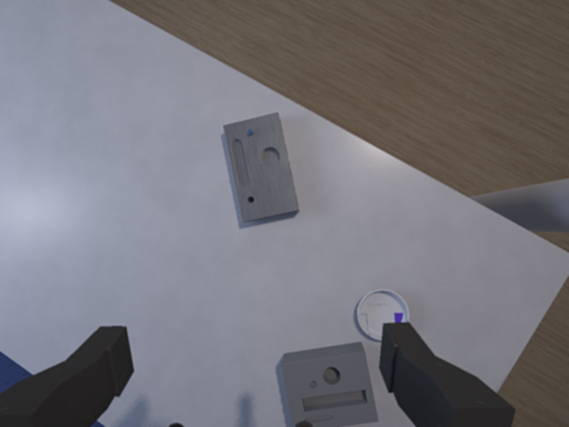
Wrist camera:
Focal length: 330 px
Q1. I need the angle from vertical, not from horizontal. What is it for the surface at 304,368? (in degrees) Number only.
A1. 90

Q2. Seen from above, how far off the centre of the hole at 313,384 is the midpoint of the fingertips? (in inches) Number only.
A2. 7

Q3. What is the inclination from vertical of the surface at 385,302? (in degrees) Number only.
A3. 90

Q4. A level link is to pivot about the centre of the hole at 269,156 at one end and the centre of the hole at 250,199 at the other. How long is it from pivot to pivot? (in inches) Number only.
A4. 3

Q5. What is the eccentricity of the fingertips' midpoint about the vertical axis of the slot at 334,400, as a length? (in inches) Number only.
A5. 8

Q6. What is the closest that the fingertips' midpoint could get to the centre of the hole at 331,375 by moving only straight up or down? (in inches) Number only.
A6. 6

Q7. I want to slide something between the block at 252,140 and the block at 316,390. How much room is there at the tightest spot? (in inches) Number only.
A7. 8

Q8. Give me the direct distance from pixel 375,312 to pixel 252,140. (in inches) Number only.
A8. 12

